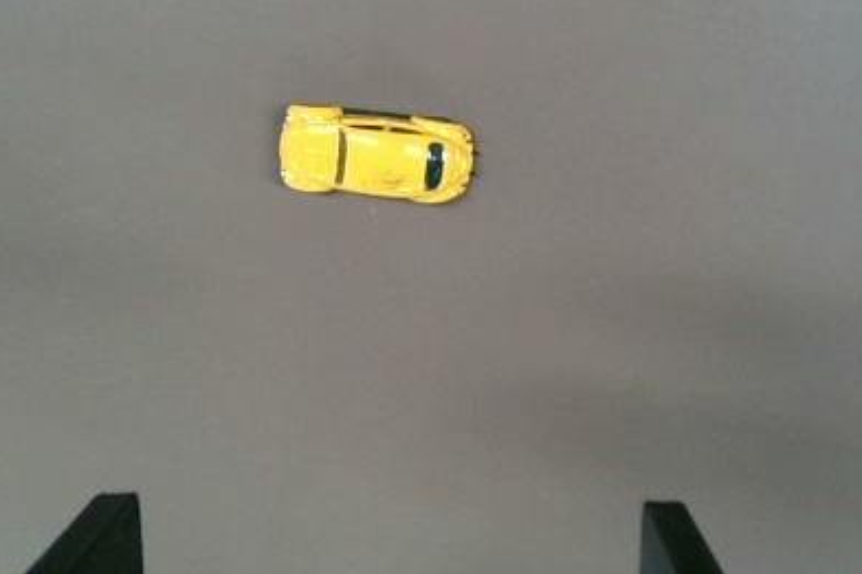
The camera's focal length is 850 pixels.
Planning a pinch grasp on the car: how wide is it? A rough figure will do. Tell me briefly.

4 centimetres wide.

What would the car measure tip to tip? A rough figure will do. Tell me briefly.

Roughly 11 centimetres at its longest.

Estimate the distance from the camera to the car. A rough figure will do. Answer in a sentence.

It's roughly 45 centimetres from the lens.

